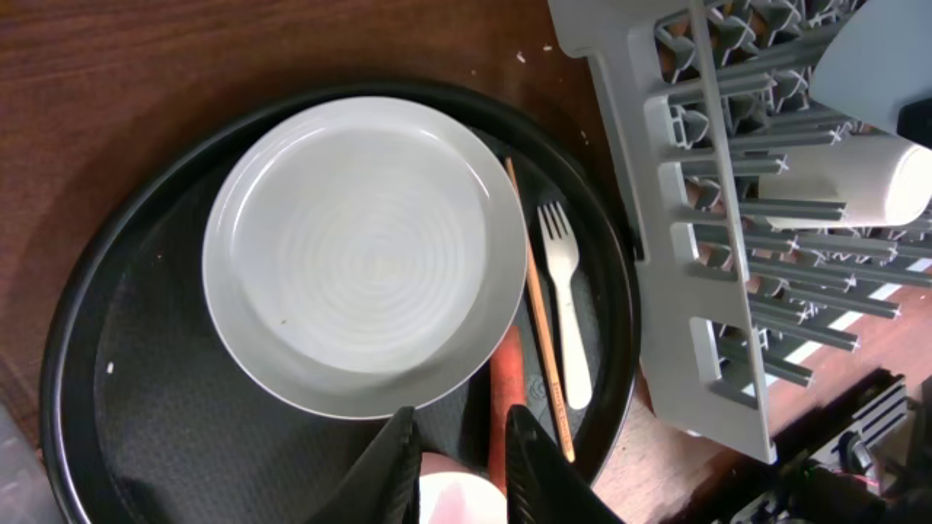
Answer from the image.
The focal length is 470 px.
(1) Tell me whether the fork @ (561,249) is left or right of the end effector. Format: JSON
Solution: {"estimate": "right"}
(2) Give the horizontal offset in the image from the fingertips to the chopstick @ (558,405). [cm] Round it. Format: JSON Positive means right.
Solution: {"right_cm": 7}
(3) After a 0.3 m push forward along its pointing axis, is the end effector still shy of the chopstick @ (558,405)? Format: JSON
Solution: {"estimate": false}
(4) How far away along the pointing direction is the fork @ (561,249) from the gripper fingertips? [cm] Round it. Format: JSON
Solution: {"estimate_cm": 23}
